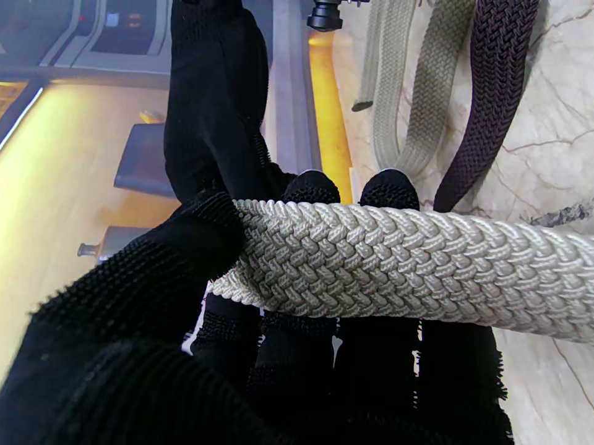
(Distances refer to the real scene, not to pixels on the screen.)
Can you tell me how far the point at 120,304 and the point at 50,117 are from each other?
75.3 cm

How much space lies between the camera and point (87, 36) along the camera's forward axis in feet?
2.661

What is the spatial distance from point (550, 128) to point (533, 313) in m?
0.149

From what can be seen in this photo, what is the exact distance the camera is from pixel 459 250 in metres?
0.096

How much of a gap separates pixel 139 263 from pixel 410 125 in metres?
0.295

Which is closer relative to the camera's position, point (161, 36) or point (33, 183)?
point (33, 183)

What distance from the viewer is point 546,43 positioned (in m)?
0.199

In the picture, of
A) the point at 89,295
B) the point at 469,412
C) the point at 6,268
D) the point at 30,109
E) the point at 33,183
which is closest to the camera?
the point at 89,295

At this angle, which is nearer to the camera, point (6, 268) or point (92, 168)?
point (6, 268)

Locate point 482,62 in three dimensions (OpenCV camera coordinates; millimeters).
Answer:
(114, -98, 213)

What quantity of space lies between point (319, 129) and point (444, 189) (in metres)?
0.463

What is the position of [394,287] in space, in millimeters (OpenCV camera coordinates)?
(28, 19, 98)

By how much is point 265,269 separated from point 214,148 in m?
0.086

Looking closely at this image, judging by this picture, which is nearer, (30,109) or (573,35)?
(573,35)

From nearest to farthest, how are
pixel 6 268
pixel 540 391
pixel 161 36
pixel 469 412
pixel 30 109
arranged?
pixel 469 412 < pixel 540 391 < pixel 6 268 < pixel 30 109 < pixel 161 36

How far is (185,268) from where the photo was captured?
7.3 cm

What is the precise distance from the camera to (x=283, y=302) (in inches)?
4.05

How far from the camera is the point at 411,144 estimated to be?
1.058 ft

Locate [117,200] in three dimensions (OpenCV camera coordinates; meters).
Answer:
(-0.292, -0.035, 0.541)

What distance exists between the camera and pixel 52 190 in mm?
535

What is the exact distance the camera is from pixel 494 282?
0.095 meters

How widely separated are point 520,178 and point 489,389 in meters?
0.171

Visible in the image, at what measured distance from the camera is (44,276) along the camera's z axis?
0.449m
